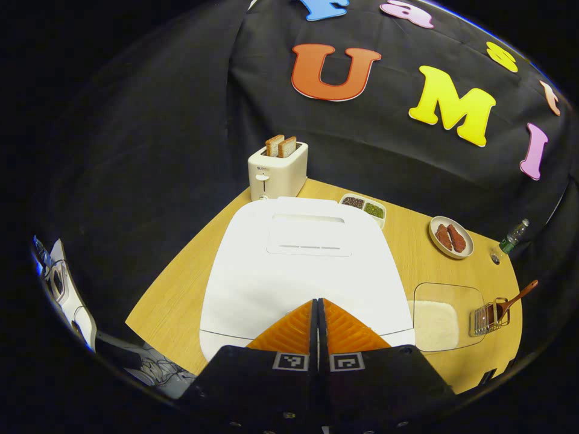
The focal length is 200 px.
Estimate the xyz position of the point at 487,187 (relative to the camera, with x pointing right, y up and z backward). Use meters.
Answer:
(0.790, 0.150, -0.455)

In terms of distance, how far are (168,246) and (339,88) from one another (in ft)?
3.186

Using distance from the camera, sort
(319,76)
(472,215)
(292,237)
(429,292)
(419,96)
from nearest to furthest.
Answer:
(292,237), (429,292), (419,96), (319,76), (472,215)

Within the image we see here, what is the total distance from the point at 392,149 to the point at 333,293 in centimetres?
62.9

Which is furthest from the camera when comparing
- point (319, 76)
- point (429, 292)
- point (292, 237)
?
point (319, 76)

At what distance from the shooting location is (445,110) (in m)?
0.393

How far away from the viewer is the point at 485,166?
1.371 feet

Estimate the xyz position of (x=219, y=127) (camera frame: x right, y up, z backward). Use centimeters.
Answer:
(-29.6, 40.1, -66.1)

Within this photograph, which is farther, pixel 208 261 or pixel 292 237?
pixel 208 261

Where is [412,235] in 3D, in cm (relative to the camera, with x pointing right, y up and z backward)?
(35.9, -6.4, -47.7)

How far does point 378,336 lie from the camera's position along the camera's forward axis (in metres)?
0.081

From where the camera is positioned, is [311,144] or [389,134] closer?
[389,134]

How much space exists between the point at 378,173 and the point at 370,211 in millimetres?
216

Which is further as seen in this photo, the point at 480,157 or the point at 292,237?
the point at 480,157

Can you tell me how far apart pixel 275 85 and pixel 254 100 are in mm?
106

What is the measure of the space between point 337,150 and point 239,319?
26.15 inches

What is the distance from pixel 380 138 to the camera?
56.6cm

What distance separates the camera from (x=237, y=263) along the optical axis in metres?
0.196

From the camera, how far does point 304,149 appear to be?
524 millimetres

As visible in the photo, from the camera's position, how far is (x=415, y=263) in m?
0.397

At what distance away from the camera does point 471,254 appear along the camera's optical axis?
1.335 ft

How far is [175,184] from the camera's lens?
0.643 m

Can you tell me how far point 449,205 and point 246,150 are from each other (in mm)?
909
